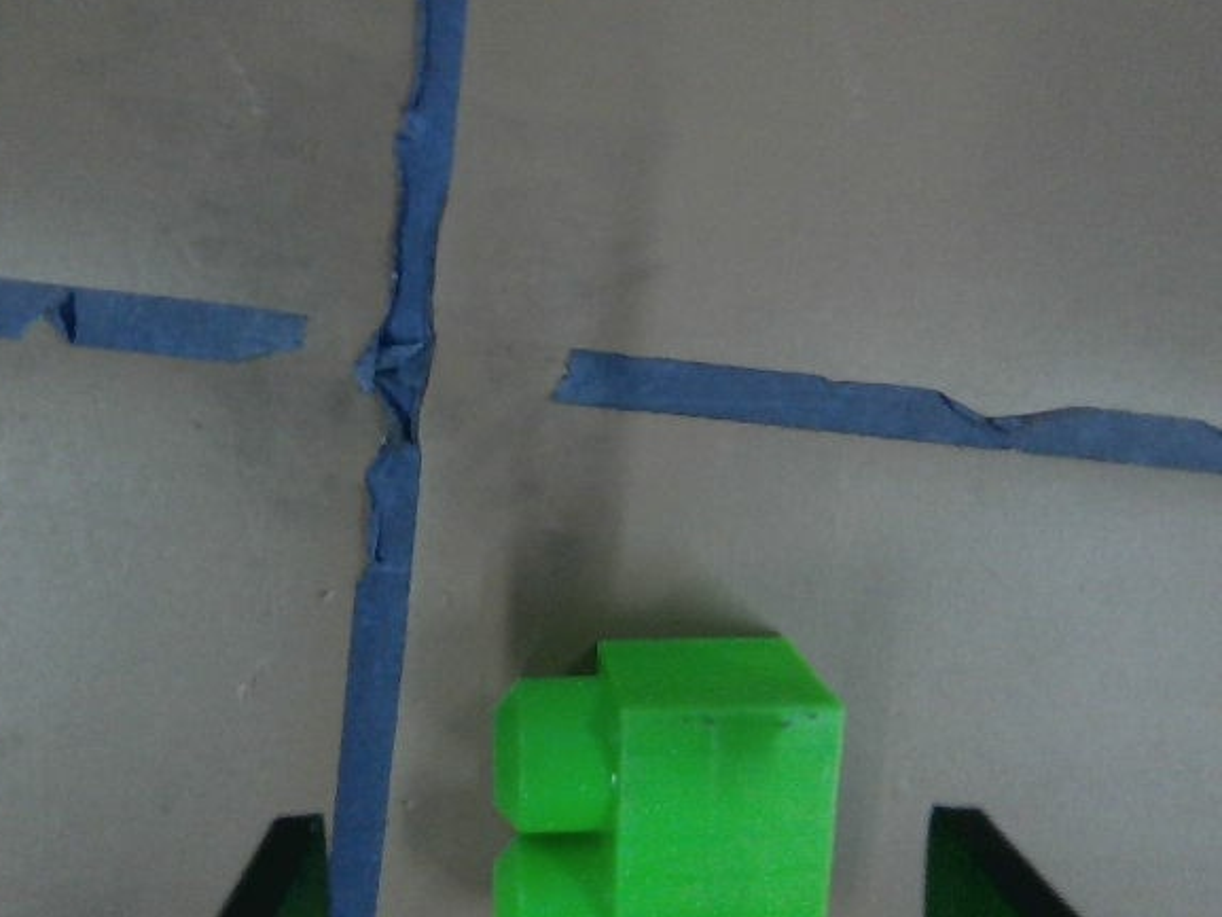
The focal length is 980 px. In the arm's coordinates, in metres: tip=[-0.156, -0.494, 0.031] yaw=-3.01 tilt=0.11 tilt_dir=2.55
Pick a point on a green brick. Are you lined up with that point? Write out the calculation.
Green brick: pixel (714, 818)
Spot straight below the gripper: (621, 834)
Gap right in the picture ≈ 0.015 m
Gap up in the picture ≈ 0.002 m
Picture right, in the arm's axes = (cos(yaw), sin(yaw)) = (cos(-3.01), sin(-3.01)) = (-0.991, -0.131)
Picture up, in the arm's axes = (-sin(yaw), cos(yaw)) = (0.131, -0.991)
Move = gap right × picture right + gap up × picture up = 0.015 × (-0.991, -0.131) + 0.002 × (0.131, -0.991) = (-0.015, -0.004) m
Goal = tip + move = (-0.156, -0.494) + (-0.015, -0.004) = (-0.171, -0.498) m
Length of the move = √((-0.015)² + (-0.004)²) = 0.016 m
Lined up (within 0.02 m)? 0.016 < 0.02, so yes
